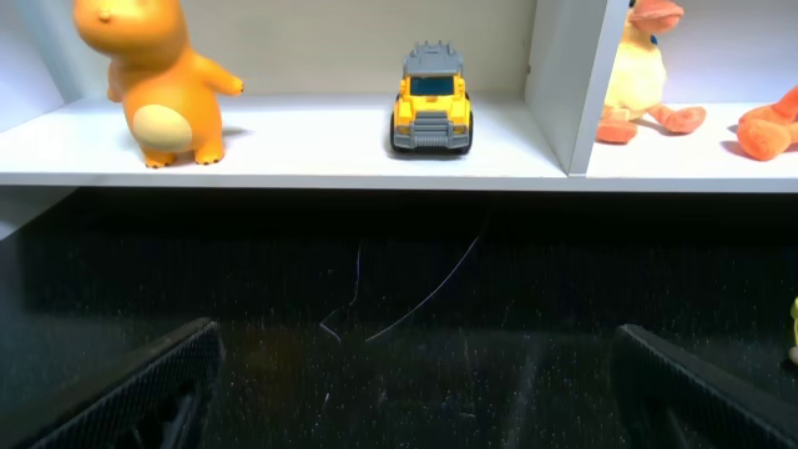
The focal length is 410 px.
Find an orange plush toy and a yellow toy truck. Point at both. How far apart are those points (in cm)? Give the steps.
Orange plush toy: at (768, 126), depth ≈ 28.4 cm
Yellow toy truck: at (433, 117), depth ≈ 29.3 cm
Offset across the image ≈ 23.7 cm
Depth offset = 29.3 − 28.4 = 0.9 cm
Straight-line distance = √(offset across the image² + depth offset²) = √(23.7² + 0.9²) = 23.7 cm
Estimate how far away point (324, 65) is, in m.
0.445
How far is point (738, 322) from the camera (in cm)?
29.4
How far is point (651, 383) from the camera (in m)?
0.080
